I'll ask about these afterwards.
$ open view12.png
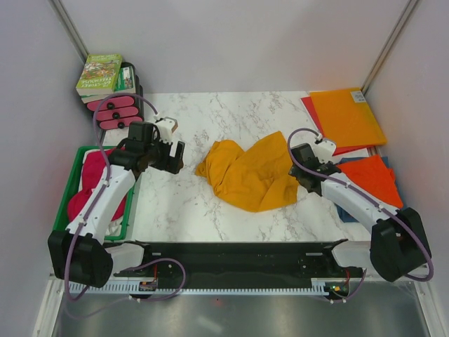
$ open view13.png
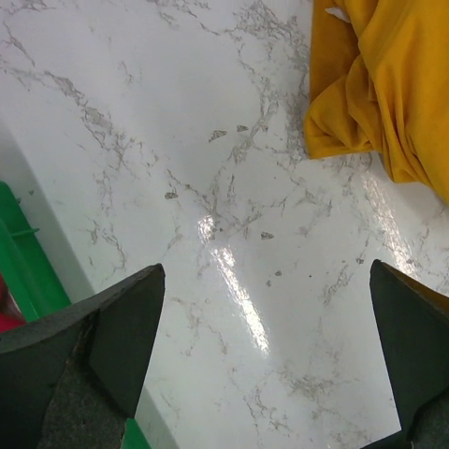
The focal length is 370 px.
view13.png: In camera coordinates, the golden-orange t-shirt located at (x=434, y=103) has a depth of 0.234 m.
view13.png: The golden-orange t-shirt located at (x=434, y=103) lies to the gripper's right.
